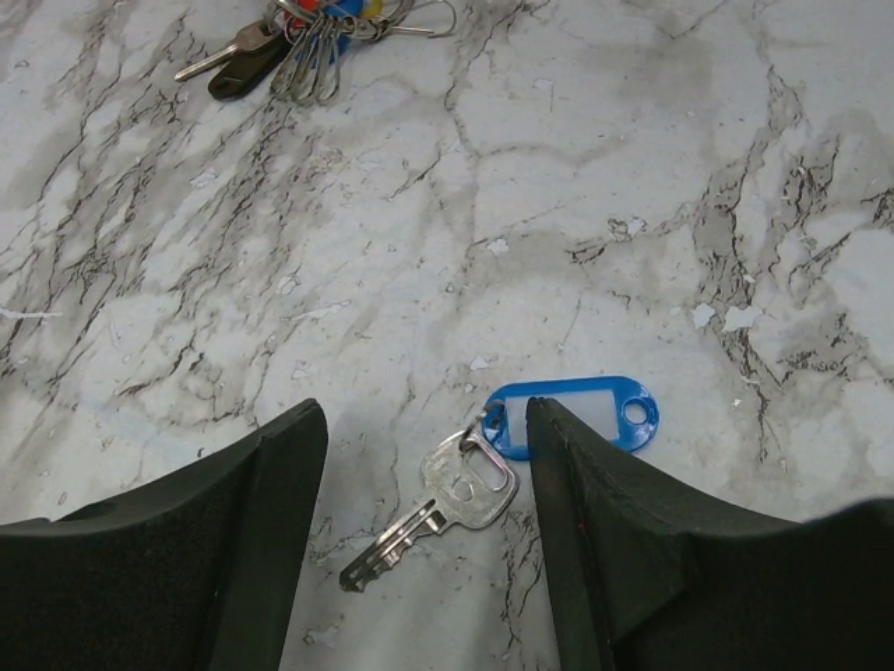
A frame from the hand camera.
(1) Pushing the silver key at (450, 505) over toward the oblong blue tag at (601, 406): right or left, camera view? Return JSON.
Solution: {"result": "right"}
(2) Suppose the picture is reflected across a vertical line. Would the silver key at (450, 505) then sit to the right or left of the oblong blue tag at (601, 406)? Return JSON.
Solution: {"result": "right"}
